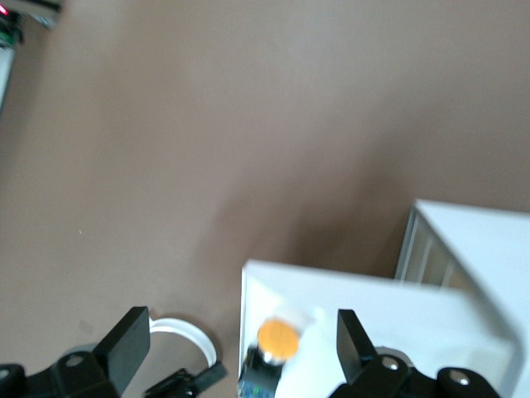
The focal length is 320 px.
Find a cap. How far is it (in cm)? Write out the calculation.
Location: (280, 338)
Opposite edges: (256, 337), (298, 342)
Size in the image = √((298 − 256)² + (342 − 337)²) = 42 px
True size ≈ 3.8 cm
Depth = focal length × true size ÷ size in the image = 320 × 3.8 ÷ 42 = 29.0 cm
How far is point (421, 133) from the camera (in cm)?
42.3
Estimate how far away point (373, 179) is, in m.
0.454
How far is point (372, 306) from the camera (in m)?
0.240
